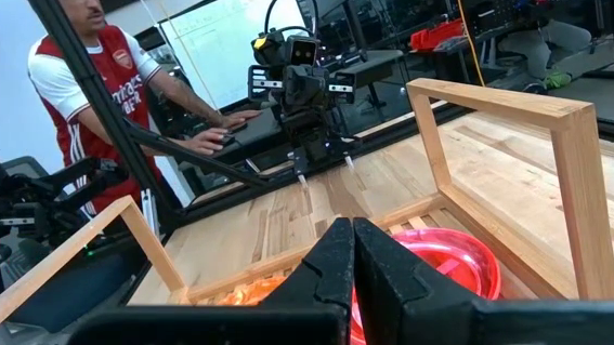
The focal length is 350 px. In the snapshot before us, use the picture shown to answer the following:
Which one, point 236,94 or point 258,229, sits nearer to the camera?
point 258,229

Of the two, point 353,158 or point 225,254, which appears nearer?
point 225,254

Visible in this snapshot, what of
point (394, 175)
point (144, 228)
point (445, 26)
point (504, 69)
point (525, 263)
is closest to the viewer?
point (525, 263)

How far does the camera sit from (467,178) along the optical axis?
50.5cm

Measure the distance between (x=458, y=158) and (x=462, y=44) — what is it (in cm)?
213.3

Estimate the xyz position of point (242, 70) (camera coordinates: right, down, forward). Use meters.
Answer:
(-0.636, -1.003, 3.488)

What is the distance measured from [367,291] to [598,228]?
197mm

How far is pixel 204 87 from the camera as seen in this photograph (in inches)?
138.68

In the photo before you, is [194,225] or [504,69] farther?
[504,69]

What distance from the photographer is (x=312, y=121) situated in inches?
29.13

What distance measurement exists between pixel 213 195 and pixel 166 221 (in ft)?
0.427

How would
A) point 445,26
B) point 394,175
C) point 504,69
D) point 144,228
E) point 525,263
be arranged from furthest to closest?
point 504,69, point 445,26, point 394,175, point 144,228, point 525,263

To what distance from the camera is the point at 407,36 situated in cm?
339.1

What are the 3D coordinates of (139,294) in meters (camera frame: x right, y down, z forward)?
(-0.271, 0.198, 0.575)

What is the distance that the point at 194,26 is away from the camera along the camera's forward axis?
3421mm

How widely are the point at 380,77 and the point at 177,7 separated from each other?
123.43 inches

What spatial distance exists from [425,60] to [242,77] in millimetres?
1746

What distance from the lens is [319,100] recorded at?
584 mm

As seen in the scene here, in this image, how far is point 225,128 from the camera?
1.376m

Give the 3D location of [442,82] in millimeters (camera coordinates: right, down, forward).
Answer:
(138, -92, 352)

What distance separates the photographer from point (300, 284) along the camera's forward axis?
2.56 inches

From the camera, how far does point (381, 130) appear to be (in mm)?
829

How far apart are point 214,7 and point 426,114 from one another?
3.490m
